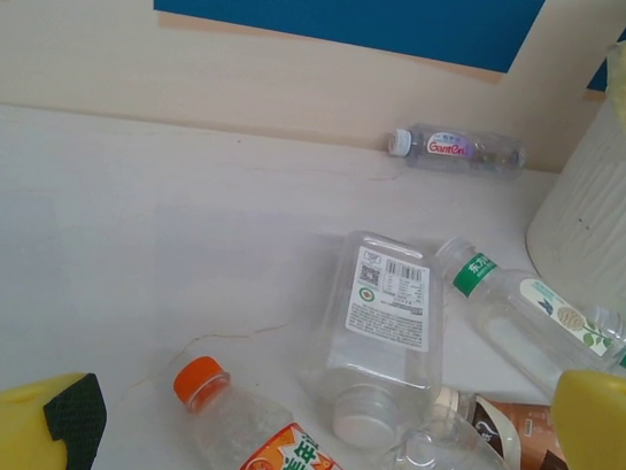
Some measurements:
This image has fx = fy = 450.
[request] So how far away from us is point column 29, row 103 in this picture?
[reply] The camera is 48.8 cm from point column 29, row 103.
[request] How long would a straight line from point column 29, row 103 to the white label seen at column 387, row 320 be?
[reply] Straight line: 44.7 cm.
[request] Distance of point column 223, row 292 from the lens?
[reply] Around 36.8 cm.
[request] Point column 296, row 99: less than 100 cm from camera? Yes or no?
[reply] yes
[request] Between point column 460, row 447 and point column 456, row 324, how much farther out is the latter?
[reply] 11.4 cm farther.
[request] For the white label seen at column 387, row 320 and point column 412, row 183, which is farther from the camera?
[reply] I'd go with point column 412, row 183.
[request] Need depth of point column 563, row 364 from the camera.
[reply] About 34.0 cm.
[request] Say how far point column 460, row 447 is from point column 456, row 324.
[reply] ~13.1 cm
